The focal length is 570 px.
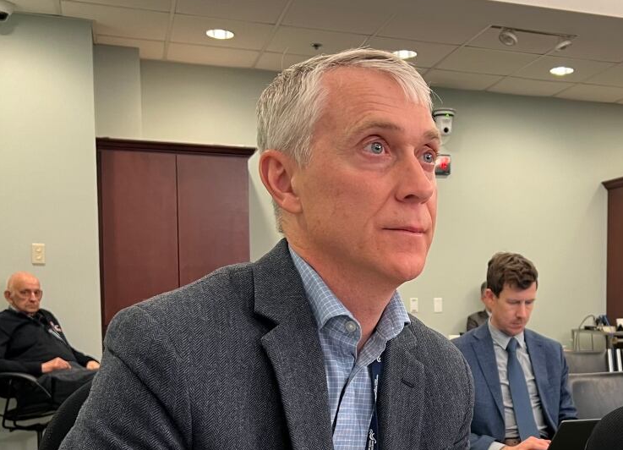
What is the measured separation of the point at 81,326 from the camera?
13.1 ft

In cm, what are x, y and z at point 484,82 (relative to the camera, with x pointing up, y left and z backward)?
(135, -164, -541)

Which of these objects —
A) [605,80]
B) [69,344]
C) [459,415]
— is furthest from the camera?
[605,80]

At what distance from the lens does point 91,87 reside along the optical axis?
160 inches

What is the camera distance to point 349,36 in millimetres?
4287

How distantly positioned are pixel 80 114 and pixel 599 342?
198 inches

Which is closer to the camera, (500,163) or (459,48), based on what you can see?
(459,48)

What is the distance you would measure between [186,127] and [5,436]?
268cm

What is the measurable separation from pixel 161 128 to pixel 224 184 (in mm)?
889

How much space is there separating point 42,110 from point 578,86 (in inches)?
186

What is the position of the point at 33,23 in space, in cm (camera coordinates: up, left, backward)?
(138, 191, -394)

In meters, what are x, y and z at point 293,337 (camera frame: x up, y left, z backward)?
(-0.16, 0.03, -0.82)

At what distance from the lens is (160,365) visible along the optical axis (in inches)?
27.8

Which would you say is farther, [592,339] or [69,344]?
[592,339]

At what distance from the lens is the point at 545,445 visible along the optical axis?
193 cm

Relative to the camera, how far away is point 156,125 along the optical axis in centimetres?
486

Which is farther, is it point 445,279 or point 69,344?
point 445,279

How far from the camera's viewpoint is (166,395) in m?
0.70

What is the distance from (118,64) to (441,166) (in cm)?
302

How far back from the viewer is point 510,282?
7.85ft

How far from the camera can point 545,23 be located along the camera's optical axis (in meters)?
4.04

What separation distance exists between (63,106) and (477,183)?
3770mm

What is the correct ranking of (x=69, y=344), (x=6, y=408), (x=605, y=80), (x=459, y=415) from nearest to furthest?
(x=459, y=415) < (x=6, y=408) < (x=69, y=344) < (x=605, y=80)
